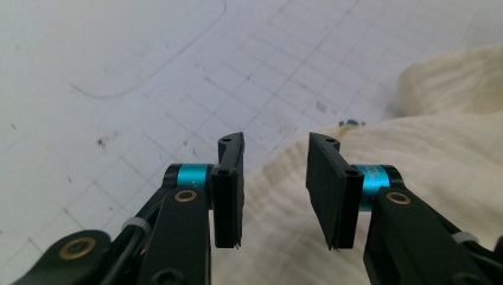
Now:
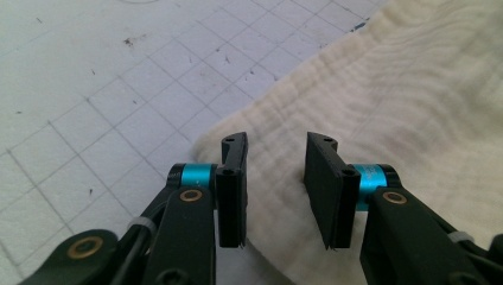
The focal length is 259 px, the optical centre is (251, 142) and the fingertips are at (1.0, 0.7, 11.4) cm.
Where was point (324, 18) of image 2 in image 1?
[283, 97]
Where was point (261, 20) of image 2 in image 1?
[224, 106]
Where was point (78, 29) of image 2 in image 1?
[52, 132]
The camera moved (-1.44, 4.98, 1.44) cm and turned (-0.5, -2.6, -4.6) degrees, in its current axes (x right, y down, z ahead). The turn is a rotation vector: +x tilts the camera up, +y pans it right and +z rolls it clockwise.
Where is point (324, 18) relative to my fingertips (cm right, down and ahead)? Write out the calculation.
In image 1: (283, 97)
Lens distortion: small
With the camera's turn undone = (283, 97) rotated by (0.5, 2.6, 4.6) degrees = (299, 98)
Disparity in y = 98 - 18 = 80 px
Pixels from centre = 98 - 142 = -44 px
Depth = (focal length * move down - pixels from centre * move ahead) / disparity = (259 * 4.98 - (-44) * 1.44) / 80 = (1289.82 - (-63.36)) / 80 = 1353.18 / 80 = 16.9 cm
Right of the camera = (x - centre x) * depth / focal length = (324 - 251) * 16.9 / 259 = 4.8 cm
Down from the camera = (y - centre y) * depth / focal length = (18 - 142) * 16.9 / 259 = -8.1 cm
From the fingertips = (right, down, depth) - fingertips = (4.8, -8.1, 16.9) - (1.0, 0.7, 11.4) = (3.8, -8.8, 5.5) cm
Between the fingers? no
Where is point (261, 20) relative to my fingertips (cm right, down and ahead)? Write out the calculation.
In image 1: (224, 106)
Lens distortion: small
With the camera's turn undone = (224, 106) rotated by (0.5, 2.6, 4.6) degrees = (239, 102)
Disparity in y = 102 - 20 = 82 px
Pixels from centre = 102 - 142 = -40 px
Depth = (focal length * move down - pixels from centre * move ahead) / disparity = (259 * 4.98 - (-40) * 1.44) / 82 = (1289.82 - (-57.6)) / 82 = 1347.42 / 82 = 16.4 cm
Right of the camera = (x - centre x) * depth / focal length = (261 - 251) * 16.4 / 259 = 0.6 cm
Down from the camera = (y - centre y) * depth / focal length = (20 - 142) * 16.4 / 259 = -7.7 cm
From the fingertips = (right, down, depth) - fingertips = (0.6, -7.7, 16.4) - (1.0, 0.7, 11.4) = (-0.4, -8.4, 5.0) cm
Between the fingers? no
